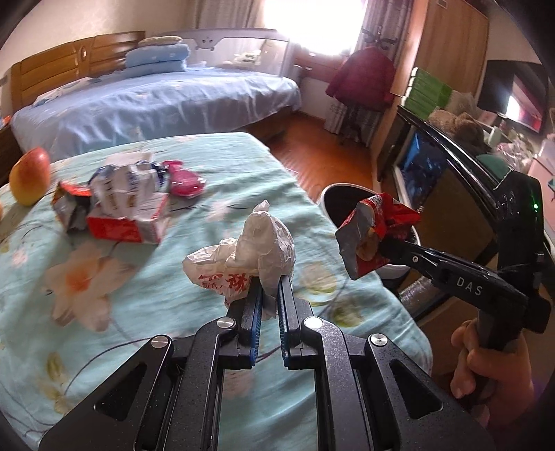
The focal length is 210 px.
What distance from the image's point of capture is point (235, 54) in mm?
1519

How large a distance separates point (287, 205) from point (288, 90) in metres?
1.409

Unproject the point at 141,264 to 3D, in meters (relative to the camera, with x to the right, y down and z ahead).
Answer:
(-0.116, 0.033, 0.172)

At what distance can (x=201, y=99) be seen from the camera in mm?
614

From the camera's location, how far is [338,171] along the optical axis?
4.841 ft

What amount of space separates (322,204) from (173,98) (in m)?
0.557

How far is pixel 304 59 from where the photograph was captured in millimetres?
1905

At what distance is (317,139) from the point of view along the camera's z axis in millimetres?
1875

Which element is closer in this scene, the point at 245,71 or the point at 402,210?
the point at 402,210

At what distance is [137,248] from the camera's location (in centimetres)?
18.3

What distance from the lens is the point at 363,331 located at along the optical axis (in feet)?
0.525

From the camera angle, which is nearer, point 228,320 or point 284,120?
point 228,320

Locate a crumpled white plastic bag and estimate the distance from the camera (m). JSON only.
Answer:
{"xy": [243, 258], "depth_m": 0.109}

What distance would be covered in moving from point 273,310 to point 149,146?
361mm

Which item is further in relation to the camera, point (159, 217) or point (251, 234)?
point (159, 217)

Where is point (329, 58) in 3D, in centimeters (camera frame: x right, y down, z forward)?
(69.8, -190.9, 176.8)

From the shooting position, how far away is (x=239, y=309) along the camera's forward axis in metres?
0.089

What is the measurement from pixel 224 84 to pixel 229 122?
177mm
